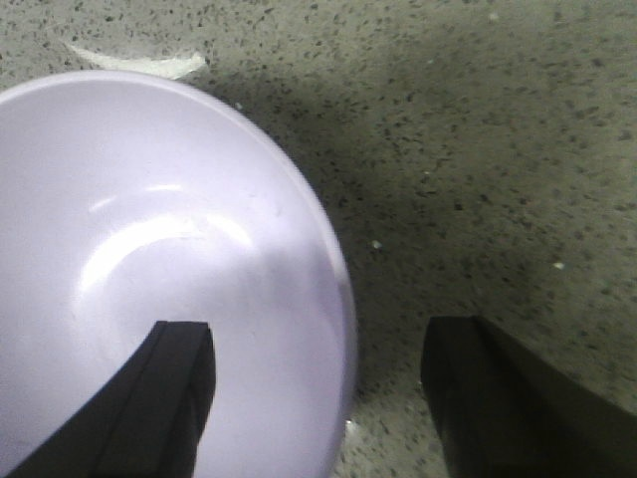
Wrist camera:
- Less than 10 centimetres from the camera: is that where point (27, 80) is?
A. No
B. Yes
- A
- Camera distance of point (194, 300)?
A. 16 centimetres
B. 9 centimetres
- A
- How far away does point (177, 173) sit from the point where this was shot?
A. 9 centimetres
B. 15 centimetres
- B
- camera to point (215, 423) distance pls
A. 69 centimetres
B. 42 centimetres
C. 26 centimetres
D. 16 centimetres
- D
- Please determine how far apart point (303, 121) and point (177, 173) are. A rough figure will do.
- 5 centimetres
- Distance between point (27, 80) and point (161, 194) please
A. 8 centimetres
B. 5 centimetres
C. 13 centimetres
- A
